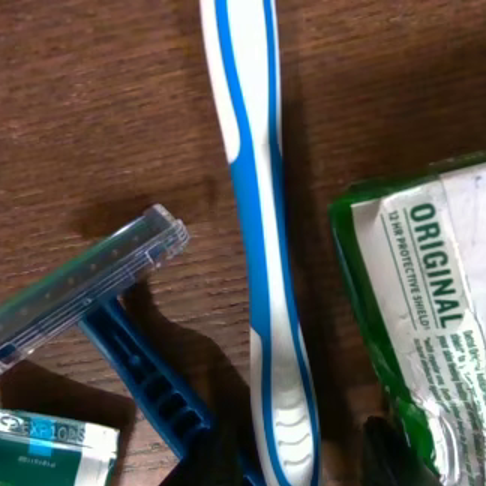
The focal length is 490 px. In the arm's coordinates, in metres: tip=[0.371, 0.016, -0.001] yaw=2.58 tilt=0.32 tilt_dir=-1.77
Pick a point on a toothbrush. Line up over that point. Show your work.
Toothbrush: pixel (294, 444)
Going straight down, the gripper lands at: (300, 443)
Gap right in the image ~ -0.001 m
Gap up in the image ~ 0.001 m
Image right, in the arm's axes = (cos(yaw), sin(yaw)) = (cos(2.58), sin(2.58)) = (-0.846, 0.533)
Image up, in the arm's axes = (-sin(yaw), cos(yaw)) = (-0.533, -0.846)
Move = gap right * image right + gap up * image up = -0.001 * (-0.846, 0.533) + 0.001 * (-0.533, -0.846) = (0.000, -0.001) m
New position = tip + move = (0.371, 0.016) + (0.000, -0.001) = (0.371, 0.015) m
Length of the move = sqrt(0.000**2 + (-0.001)**2) = 0.001 m
Lined up already (within 0.02 m)? 0.001 < 0.02, so yes
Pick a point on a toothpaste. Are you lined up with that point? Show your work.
Toothpaste: pixel (38, 458)
Going straight down, the gripper lands at: (300, 443)
Gap right in the image ~ -0.058 m
Gap up in the image ~ -0.009 m
Image right, in the arm's axes = (cos(yaw), sin(yaw)) = (cos(2.58), sin(2.58)) = (-0.846, 0.533)
Image up, in the arm's axes = (-sin(yaw), cos(yaw)) = (-0.533, -0.846)
Move = gap right * image right + gap up * image up = -0.058 * (-0.846, 0.533) + (-0.009) * (-0.533, -0.846) = (0.054, -0.023) m
New position = tip + move = (0.371, 0.016) + (0.054, -0.023) = (0.425, -0.007) m
Length of the move = sqrt(0.054**2 + (-0.023)**2) = 0.059 m
Lined up (within 0.02 m)? 0.059 >= 0.02, so no
